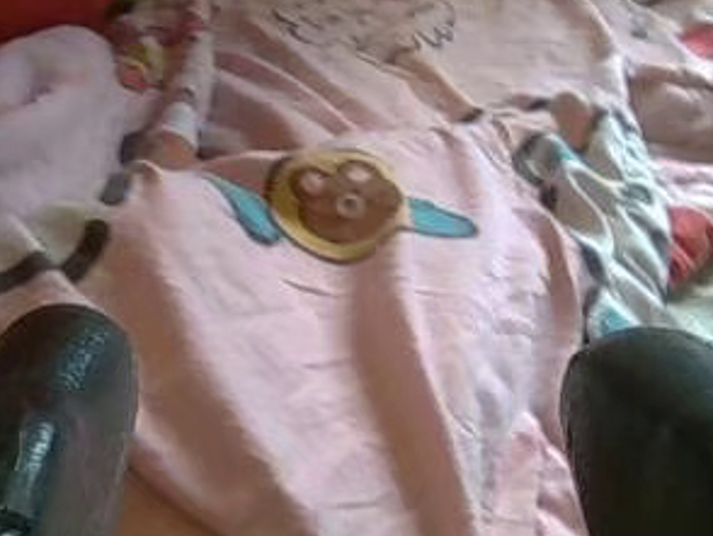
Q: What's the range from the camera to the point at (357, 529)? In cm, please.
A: 31.1 cm
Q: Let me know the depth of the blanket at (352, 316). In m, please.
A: 0.399 m
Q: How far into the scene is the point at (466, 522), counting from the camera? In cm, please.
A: 32.9 cm
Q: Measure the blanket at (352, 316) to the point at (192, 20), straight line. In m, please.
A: 0.400 m
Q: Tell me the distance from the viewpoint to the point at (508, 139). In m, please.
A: 0.610 m
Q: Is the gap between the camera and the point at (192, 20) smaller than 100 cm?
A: Yes
